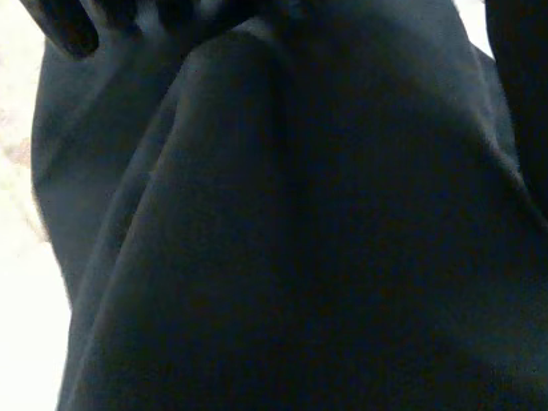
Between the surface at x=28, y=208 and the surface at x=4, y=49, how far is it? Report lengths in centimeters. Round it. Looks like 19 centimeters.
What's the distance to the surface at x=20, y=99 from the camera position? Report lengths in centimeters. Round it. About 61 centimeters.
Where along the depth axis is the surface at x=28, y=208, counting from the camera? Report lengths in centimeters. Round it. Its depth is about 64 centimeters.
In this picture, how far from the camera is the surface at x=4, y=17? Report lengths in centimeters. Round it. 59 centimeters from the camera.
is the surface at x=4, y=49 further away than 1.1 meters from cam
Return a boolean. false
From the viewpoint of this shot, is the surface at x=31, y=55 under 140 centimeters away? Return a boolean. true
